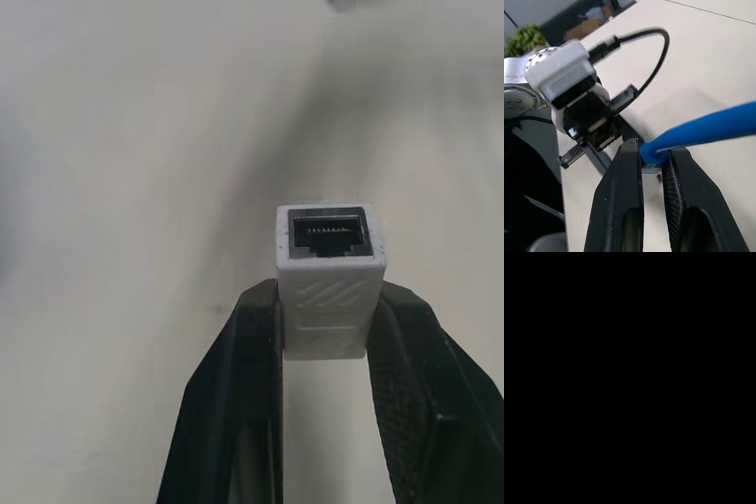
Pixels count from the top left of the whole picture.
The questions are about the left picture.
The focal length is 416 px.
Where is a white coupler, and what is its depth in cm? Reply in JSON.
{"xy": [329, 275], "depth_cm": 7.8}
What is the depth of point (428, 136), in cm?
25.5
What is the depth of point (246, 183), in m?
0.215
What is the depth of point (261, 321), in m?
0.075
